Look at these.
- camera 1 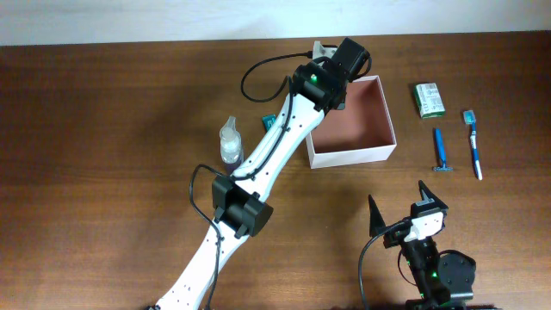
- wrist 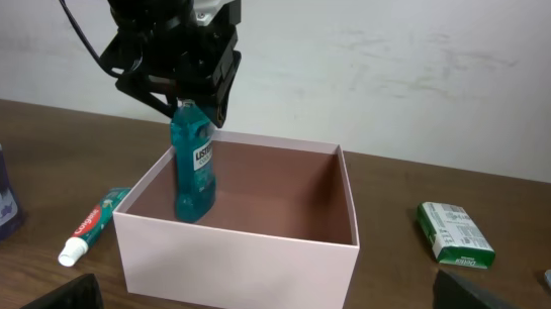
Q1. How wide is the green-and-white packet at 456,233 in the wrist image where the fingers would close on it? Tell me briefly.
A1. Best guess: 9.1 cm.

